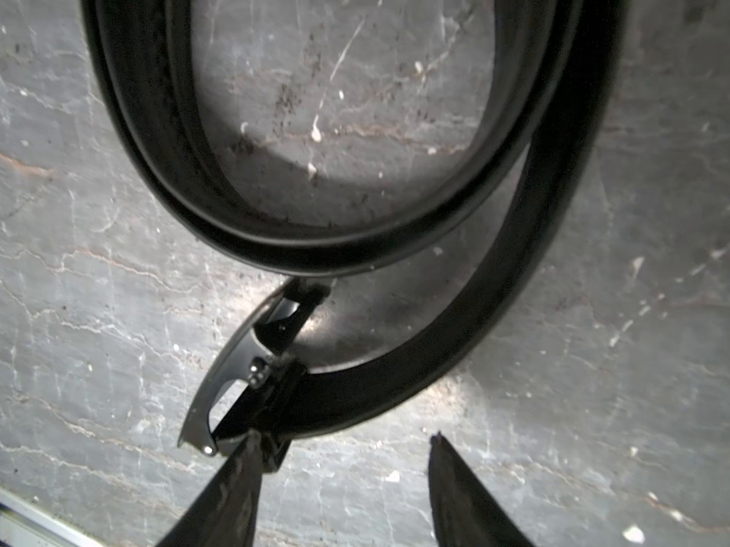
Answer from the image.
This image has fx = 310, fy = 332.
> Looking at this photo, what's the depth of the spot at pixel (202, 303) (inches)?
5.2
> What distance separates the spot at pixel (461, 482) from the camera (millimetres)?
74
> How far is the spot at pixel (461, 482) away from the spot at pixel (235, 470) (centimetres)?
5.3
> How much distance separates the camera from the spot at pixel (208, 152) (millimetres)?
116
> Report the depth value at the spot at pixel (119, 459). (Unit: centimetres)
15.7
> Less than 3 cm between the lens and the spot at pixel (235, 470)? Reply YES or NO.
NO
